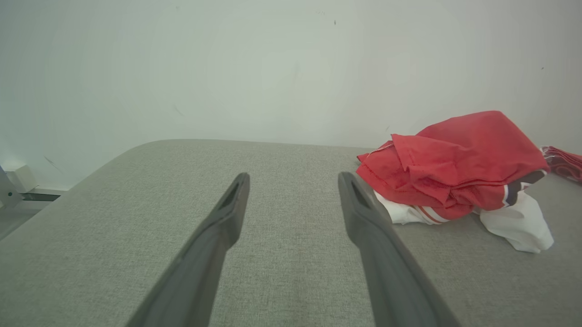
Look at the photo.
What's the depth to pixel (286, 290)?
Maybe 19.1 cm.
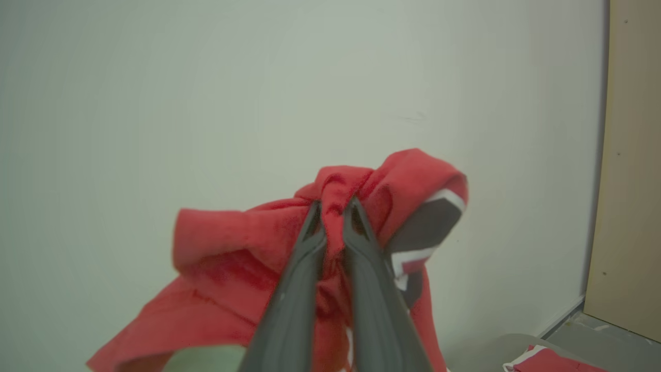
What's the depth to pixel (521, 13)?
Maybe 65.7 cm.
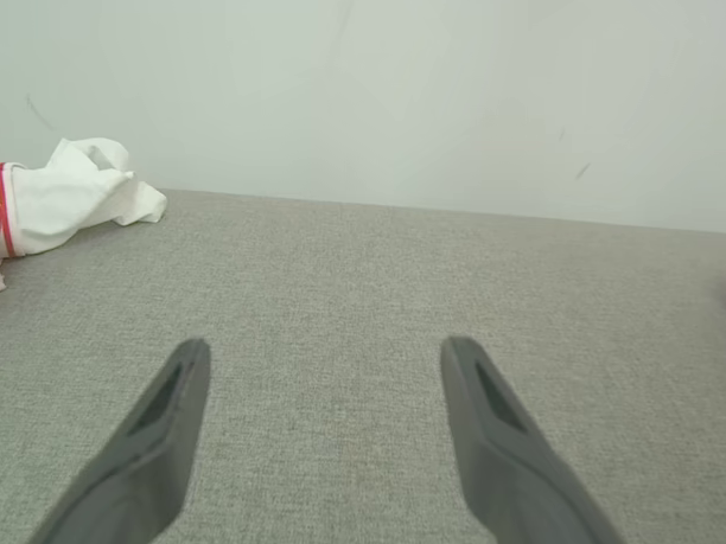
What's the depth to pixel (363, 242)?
Maybe 39.3 cm.
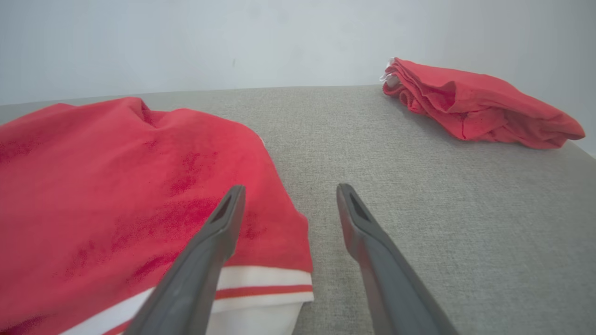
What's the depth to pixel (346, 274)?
Maybe 13.3 cm.
